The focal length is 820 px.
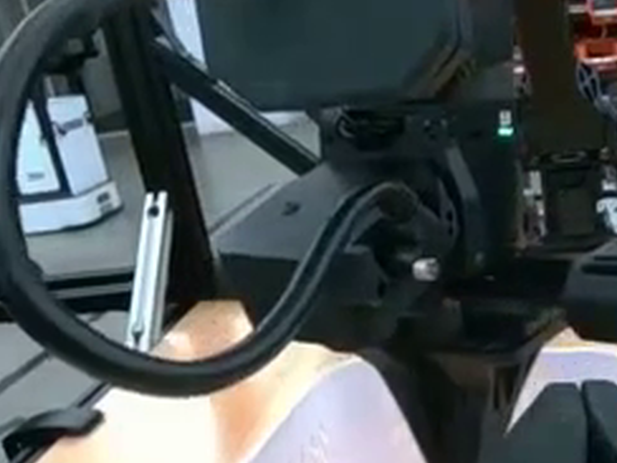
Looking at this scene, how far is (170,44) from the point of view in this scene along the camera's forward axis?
27.96 inches

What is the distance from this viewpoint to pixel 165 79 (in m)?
0.716

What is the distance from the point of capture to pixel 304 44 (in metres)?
0.186

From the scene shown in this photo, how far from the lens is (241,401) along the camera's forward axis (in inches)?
21.75

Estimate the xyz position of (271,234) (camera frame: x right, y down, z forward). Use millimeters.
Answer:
(-8, 1, 221)

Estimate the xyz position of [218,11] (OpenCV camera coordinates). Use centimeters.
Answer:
(-1.8, -4.8, 19.2)

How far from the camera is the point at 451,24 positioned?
17.6cm

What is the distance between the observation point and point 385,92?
182 millimetres

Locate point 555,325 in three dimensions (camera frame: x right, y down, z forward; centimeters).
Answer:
(7.3, 2.8, 23.3)

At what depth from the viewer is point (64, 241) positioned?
3872 mm

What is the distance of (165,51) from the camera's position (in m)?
0.706

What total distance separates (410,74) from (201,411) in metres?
0.408

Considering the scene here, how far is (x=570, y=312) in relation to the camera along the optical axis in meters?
0.221
